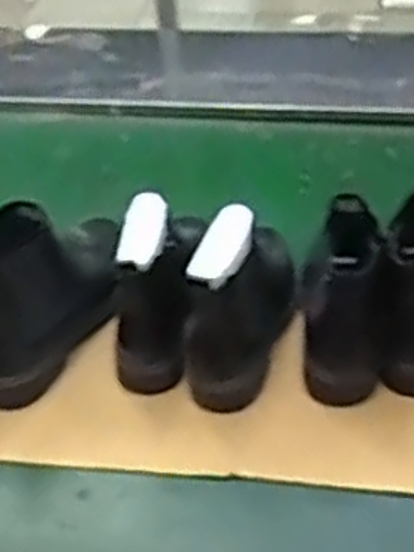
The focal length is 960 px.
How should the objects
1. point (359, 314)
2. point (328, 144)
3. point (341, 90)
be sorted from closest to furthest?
point (359, 314) → point (328, 144) → point (341, 90)

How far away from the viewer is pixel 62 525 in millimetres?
882

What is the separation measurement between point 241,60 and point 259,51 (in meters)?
0.04

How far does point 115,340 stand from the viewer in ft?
3.18

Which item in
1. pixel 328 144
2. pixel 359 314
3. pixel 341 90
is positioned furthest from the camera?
pixel 341 90

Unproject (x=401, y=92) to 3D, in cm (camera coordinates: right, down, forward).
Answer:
(31.9, -30.1, 158.0)

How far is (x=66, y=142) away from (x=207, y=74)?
1.415 ft

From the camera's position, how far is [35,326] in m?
0.96

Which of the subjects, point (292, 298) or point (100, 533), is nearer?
point (100, 533)

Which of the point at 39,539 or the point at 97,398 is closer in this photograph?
the point at 39,539

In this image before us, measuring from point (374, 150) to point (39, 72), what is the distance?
1.836ft

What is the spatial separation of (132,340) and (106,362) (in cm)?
3.9

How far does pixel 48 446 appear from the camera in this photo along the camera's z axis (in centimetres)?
97.1

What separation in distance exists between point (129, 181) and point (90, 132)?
89 millimetres

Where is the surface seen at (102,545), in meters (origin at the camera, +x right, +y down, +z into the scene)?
(-0.097, 0.250, 0.885)

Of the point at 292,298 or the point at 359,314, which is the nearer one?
the point at 359,314

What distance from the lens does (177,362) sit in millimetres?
952

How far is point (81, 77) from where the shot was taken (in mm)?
1533

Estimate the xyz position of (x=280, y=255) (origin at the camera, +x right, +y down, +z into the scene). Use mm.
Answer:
(83, -24, 1089)

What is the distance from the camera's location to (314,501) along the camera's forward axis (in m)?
0.88

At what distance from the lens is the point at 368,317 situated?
0.88 metres

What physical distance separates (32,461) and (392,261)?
0.41 meters

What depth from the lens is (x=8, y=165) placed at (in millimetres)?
1403
